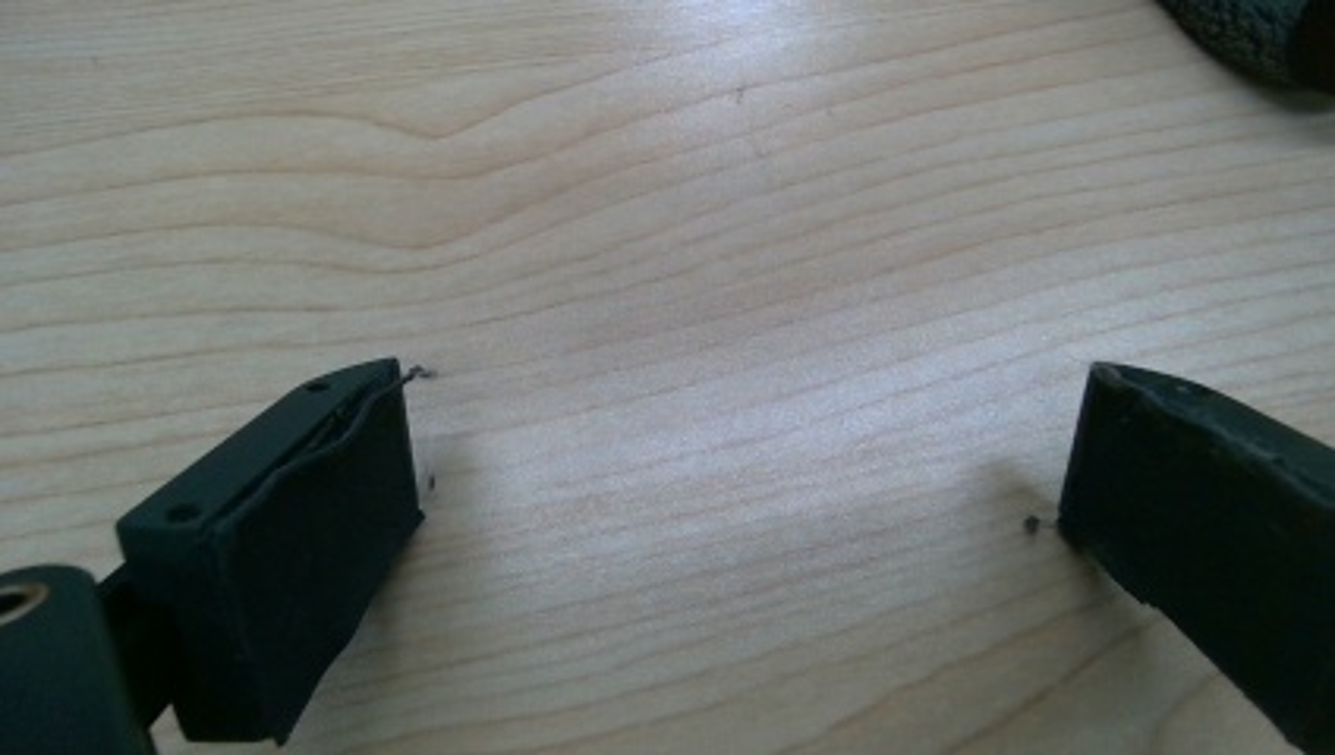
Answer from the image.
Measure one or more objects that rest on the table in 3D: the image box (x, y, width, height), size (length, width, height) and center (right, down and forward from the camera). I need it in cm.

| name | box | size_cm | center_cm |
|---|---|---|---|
| black textured object | [116, 359, 306, 383] | [4.6, 1.4, 3.4] | [-4.3, 1.8, 8.1] |

